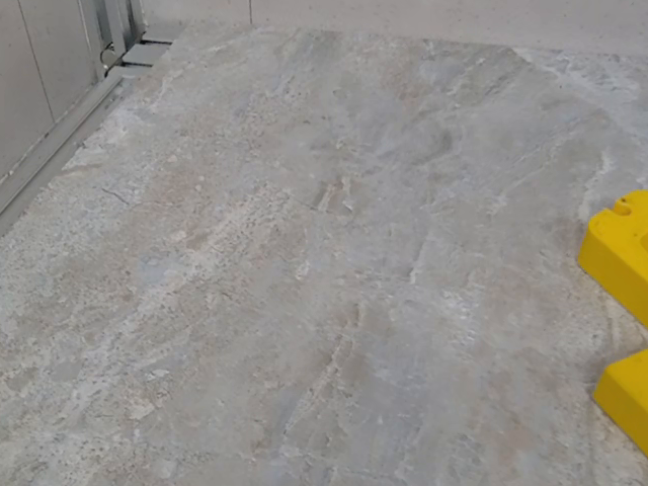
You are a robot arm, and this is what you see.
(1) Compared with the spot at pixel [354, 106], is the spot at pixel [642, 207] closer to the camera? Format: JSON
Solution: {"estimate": true}
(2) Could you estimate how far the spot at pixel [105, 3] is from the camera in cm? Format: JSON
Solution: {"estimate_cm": 45.2}
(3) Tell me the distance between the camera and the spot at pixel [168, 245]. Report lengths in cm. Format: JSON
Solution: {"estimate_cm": 28.2}
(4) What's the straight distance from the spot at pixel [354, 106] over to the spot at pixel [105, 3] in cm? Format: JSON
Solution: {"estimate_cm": 20.1}
